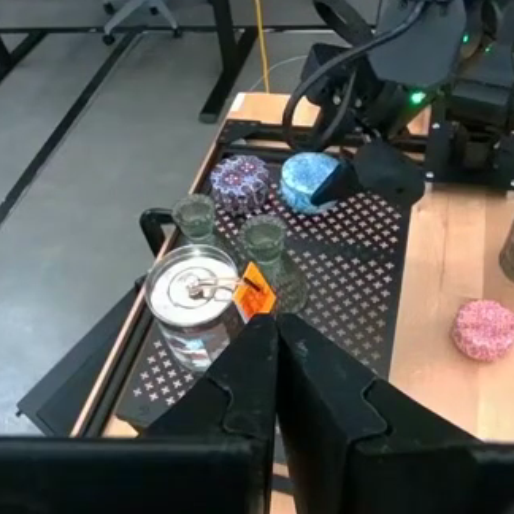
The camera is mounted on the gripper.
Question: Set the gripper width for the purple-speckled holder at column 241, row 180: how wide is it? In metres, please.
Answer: Somewhere near 0.060 metres.

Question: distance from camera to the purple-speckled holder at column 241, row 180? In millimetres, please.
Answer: Close to 540 millimetres.

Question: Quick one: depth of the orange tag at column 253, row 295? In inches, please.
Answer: Estimated at 16.0 inches.

